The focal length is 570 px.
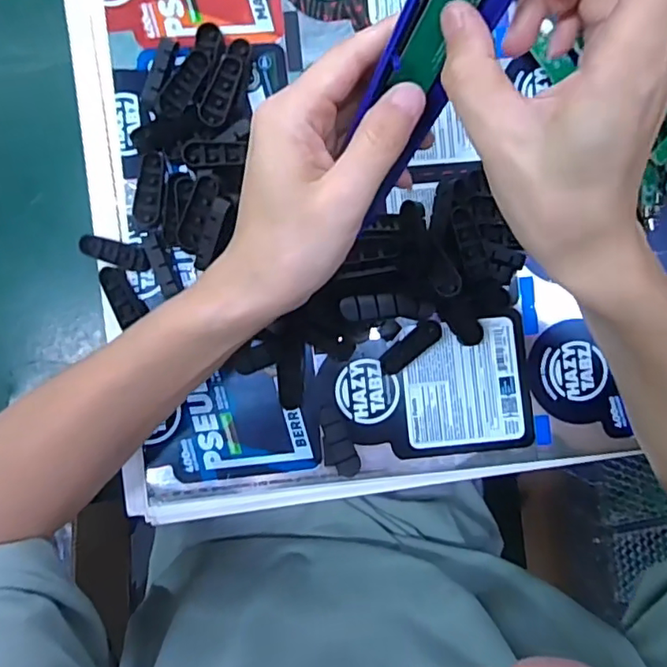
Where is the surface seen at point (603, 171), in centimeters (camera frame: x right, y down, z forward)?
(10.5, -6.3, 22.1)

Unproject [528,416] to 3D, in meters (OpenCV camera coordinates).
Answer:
(0.133, 0.057, 0.388)

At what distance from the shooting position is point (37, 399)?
0.936 feet

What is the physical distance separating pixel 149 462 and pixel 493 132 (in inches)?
11.40

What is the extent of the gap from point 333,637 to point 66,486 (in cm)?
20.2

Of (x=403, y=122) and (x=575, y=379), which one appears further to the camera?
(x=575, y=379)

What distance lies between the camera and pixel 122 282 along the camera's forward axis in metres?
0.377

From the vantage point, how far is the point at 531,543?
2.963 ft

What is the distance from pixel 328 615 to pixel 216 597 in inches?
3.26

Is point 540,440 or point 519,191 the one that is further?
point 540,440

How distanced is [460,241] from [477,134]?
0.138 meters

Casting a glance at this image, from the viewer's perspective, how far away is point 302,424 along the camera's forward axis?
1.255 ft

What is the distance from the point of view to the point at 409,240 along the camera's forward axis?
361mm

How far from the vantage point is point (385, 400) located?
38.6cm

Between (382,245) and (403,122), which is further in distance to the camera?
(382,245)

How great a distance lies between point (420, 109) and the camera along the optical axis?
25.2cm

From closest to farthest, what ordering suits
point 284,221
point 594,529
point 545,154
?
point 545,154
point 284,221
point 594,529

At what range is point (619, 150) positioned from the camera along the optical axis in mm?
215

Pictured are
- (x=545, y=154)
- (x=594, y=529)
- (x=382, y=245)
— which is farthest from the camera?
(x=594, y=529)

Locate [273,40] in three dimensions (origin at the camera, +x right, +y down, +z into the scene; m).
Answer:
(-0.041, -0.197, 0.383)

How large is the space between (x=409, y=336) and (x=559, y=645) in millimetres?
219

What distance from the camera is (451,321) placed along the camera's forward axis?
0.385 metres

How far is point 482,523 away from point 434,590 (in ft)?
0.505
